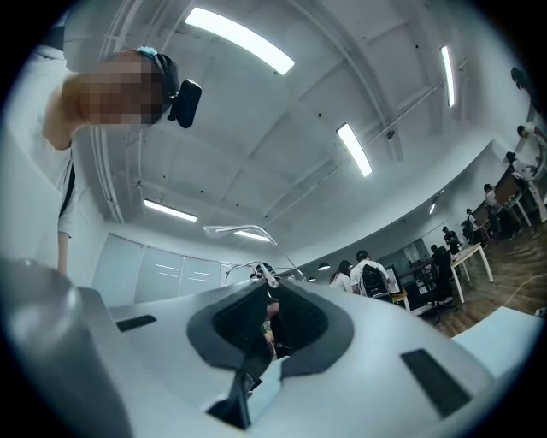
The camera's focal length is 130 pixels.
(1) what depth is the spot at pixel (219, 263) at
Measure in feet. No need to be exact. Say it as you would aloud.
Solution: Thirteen feet
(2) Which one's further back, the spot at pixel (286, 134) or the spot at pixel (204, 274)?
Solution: The spot at pixel (204, 274)
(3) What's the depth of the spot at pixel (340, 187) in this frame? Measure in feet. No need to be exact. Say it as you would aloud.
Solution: Eleven feet
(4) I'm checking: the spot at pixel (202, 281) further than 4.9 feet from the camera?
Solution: Yes
